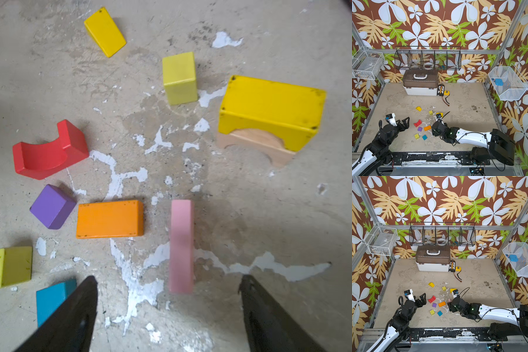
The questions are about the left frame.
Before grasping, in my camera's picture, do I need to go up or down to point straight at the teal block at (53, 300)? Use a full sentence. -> Judging by the wrist camera, the tool tip reaches alignment with the teal block at (53, 300) by moving down.
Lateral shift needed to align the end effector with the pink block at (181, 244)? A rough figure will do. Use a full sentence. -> I need to move sideways to line up with the pink block at (181, 244), and the move is 1 centimeter right.
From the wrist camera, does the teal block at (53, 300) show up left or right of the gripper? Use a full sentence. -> From the hand's current position, the teal block at (53, 300) is to the left.
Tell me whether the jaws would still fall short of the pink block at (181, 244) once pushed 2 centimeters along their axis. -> yes
